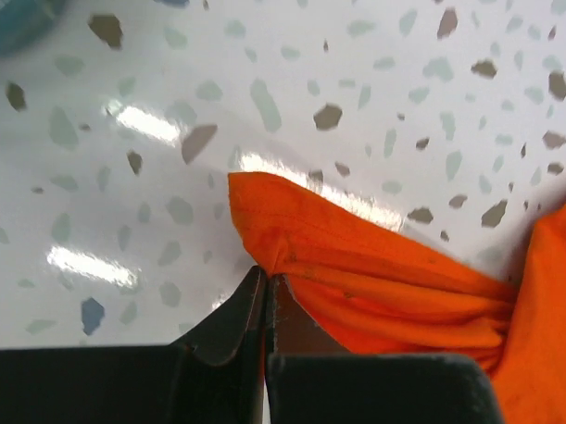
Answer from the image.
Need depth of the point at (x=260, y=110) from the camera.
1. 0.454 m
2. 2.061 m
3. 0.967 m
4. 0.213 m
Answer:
4. 0.213 m
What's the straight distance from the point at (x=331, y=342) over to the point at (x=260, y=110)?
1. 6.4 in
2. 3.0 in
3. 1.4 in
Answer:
1. 6.4 in
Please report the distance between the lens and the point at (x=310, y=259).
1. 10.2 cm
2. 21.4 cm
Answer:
2. 21.4 cm
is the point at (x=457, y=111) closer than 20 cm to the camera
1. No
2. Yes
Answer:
1. No
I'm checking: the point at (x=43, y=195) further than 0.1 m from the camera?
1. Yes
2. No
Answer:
1. Yes
